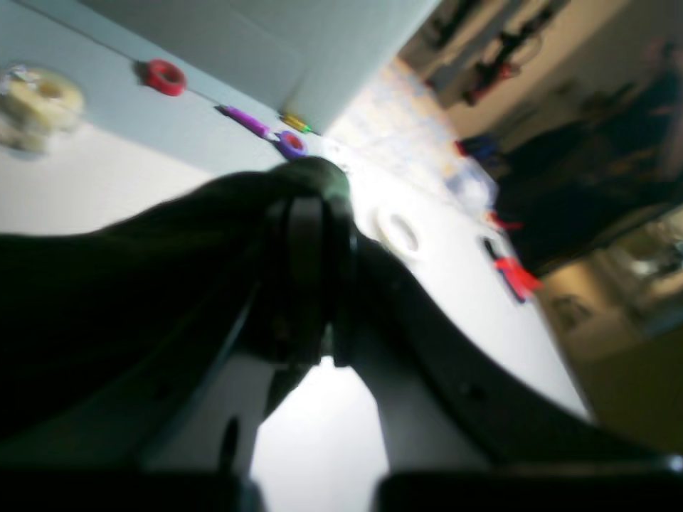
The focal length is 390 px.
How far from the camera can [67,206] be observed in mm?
337

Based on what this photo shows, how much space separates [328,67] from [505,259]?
589mm

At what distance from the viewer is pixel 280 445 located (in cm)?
34.3

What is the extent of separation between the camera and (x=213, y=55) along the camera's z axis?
0.57 meters

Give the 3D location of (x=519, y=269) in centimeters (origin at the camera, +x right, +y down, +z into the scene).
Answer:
(42.1, 3.1, 94.6)

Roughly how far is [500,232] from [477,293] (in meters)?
0.37

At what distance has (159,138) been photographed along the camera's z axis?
460 mm

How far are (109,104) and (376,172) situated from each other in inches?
19.00

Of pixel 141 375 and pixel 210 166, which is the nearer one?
pixel 141 375

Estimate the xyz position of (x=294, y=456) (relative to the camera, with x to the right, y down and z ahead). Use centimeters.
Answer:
(-4.3, 17.9, 34.5)

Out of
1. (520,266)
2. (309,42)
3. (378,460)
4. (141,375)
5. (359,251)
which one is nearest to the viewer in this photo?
(141,375)

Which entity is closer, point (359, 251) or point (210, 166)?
point (359, 251)

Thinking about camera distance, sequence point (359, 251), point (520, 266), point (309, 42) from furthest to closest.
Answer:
point (520, 266)
point (309, 42)
point (359, 251)

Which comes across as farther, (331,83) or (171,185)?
(331,83)

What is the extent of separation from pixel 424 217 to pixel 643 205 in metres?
0.63

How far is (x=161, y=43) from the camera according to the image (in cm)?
54.8

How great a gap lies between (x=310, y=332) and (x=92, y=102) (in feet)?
1.52

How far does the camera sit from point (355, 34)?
58.5 centimetres

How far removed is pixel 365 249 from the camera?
0.10 m

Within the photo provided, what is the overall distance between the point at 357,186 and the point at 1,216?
51.3 centimetres

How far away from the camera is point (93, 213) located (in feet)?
1.14

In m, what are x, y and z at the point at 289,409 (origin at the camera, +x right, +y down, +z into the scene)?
(-0.050, 0.146, 0.368)

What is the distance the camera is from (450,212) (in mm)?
923
